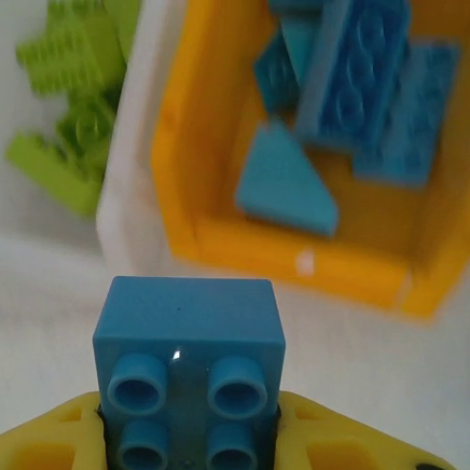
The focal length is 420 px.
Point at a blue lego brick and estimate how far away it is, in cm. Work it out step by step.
Pixel: (363, 32)
Edges: (312, 60), (393, 80)
Apparent size = sqrt((393 - 312)**2 + (80 - 60)**2) = 83 px
Physical size ~ 3.7 cm
Distance from the camera = focal length * physical size / apparent size = 420 * 3.7 / 83 = 18.7 cm
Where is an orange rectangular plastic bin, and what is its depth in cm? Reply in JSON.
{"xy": [404, 243], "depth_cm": 20.1}
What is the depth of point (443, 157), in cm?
18.2
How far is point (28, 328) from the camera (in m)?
0.274
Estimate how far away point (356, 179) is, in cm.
21.0
